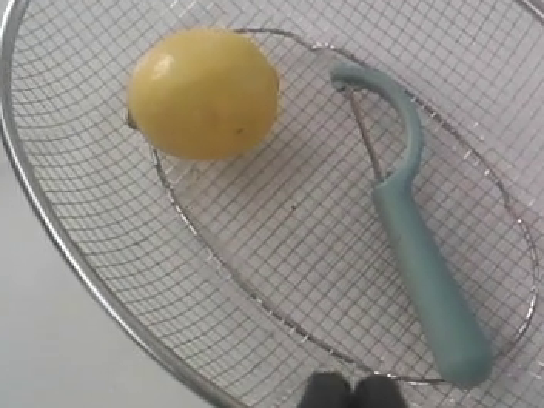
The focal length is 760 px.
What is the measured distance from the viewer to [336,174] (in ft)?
1.19

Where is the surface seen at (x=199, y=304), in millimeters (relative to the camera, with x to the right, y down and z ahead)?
(-33, 46, 351)

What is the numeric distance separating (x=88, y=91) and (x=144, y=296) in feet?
0.33

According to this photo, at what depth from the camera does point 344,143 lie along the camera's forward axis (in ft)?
1.20

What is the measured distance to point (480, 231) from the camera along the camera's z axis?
13.64 inches

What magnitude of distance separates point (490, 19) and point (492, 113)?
44 mm

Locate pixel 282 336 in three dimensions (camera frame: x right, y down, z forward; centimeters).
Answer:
(0.5, 6.0, 34.2)

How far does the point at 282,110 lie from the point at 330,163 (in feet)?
0.12

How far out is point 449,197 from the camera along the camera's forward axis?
35.3 cm

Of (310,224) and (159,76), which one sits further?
(310,224)

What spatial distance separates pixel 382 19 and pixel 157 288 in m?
0.17

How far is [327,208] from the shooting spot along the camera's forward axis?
1.173 ft

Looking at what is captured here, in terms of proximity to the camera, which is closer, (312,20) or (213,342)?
(213,342)

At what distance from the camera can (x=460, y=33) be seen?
1.172 ft

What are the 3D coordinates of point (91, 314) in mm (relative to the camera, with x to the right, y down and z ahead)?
(-81, 51, 356)

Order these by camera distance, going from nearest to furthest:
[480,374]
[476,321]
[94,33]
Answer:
[480,374] → [476,321] → [94,33]

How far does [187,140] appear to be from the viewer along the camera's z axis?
12.90 inches

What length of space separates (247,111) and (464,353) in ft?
0.45

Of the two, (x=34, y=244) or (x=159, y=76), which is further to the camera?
(x=34, y=244)

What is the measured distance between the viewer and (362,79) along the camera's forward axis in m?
0.36

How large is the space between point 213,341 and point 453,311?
0.11 metres

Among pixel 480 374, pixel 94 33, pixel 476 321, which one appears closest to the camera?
pixel 480 374

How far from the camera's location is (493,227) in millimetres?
347
